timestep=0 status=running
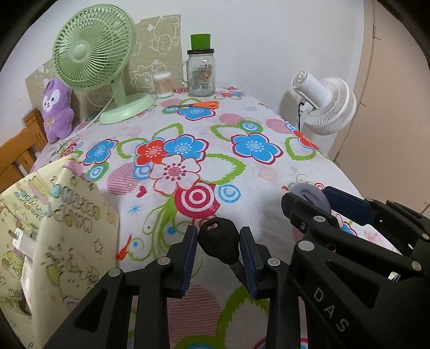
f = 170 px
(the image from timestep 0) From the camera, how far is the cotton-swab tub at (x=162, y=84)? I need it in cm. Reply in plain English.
Around 39.3cm.

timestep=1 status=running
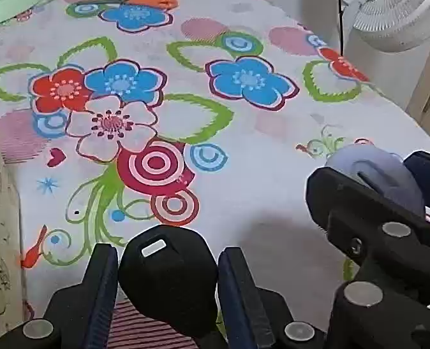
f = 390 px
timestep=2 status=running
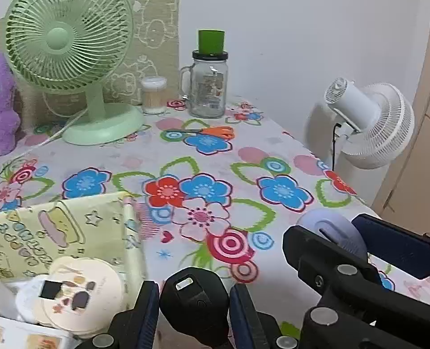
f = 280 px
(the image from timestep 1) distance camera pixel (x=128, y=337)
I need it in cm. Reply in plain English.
Somewhere near 18.7cm.

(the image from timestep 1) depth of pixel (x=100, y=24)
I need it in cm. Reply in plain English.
About 40.0cm.

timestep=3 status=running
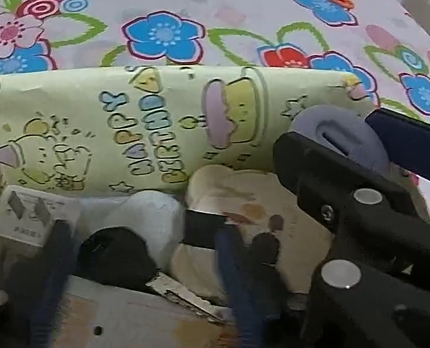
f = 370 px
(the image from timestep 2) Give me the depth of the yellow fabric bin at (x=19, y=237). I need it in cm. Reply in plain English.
Roughly 19.0cm.

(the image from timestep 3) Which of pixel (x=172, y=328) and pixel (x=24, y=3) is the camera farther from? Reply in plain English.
That's pixel (x=24, y=3).

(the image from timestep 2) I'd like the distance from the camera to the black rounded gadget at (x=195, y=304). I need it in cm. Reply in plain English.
Estimated at 10.8cm.

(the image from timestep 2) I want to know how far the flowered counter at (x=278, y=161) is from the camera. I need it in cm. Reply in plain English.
The camera is 45.5cm from the flowered counter at (x=278, y=161).

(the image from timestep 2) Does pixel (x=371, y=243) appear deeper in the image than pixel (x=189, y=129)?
no

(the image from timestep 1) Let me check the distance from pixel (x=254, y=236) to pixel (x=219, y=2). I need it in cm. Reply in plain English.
Around 33.5cm, point to point.

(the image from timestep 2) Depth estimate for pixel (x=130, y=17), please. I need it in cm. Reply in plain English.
35.1cm.

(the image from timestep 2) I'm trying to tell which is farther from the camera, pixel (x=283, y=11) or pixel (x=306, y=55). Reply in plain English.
Pixel (x=306, y=55), it's more distant.

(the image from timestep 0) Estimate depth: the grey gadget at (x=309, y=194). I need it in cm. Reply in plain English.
It's 12.2cm away.

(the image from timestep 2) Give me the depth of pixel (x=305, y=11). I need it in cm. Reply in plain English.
Roughly 65.6cm.

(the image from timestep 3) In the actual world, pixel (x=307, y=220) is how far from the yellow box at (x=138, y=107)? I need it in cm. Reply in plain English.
Best guess: 9.8cm.

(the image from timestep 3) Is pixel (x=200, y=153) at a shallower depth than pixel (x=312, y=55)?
yes

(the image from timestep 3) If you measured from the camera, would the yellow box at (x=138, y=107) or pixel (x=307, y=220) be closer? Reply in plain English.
That's the yellow box at (x=138, y=107).

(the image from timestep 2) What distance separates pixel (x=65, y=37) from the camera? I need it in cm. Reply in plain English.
31.8cm, roughly.

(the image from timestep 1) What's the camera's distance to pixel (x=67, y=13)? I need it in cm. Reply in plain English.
Approximately 41.5cm.

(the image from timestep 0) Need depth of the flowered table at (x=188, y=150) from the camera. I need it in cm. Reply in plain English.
It's 24.5cm away.

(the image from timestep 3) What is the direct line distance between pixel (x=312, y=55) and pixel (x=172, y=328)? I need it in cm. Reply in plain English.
29.1cm or so.

